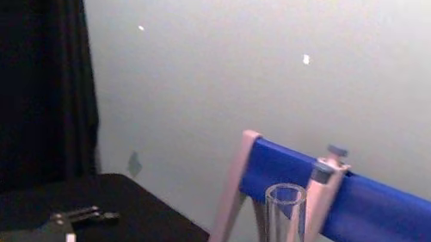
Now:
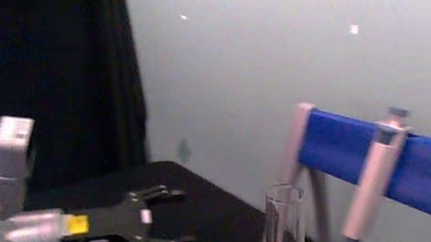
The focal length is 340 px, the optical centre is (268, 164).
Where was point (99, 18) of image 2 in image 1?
[51, 19]
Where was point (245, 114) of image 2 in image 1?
[198, 132]
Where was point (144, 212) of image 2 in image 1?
[68, 236]
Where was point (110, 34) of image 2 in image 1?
[63, 37]
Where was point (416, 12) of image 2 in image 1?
[365, 49]
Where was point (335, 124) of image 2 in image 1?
[278, 155]
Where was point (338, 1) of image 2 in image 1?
[292, 29]
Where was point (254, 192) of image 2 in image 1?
[203, 213]
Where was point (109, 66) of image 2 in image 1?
[59, 71]
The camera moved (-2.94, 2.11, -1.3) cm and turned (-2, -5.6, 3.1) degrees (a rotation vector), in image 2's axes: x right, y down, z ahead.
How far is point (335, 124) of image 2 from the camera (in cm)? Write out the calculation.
In image 1: (278, 155)
Lens distortion: small
Corrected for the turn = (278, 155) rotated by (2, 5.6, -3.1) degrees = (311, 142)
Disparity in x = 311 − 335 = -24 px
Pixels from centre = 311 − 268 = 43 px
Depth = (focal length × move right − pixels from centre × move ahead) / disparity = (340 × (-2.94) − 43 × (-1.3)) / (-24) = (-999.6 − (-55.9)) / (-24) = -943.7 / (-24) = 39.3 cm
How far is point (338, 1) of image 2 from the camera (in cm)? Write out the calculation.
In image 1: (292, 29)
Lens distortion: small
Corrected for the turn = (292, 29) rotated by (2, 5.6, -3.1) degrees = (318, 11)
Disparity in x = 318 − 338 = -20 px
Pixels from centre = 318 − 268 = 50 px
Depth = (focal length × move right − pixels from centre × move ahead) / disparity = (340 × (-2.94) − 50 × (-1.3)) / (-20) = (-999.6 − (-65)) / (-20) = -934.6 / (-20) = 46.7 cm
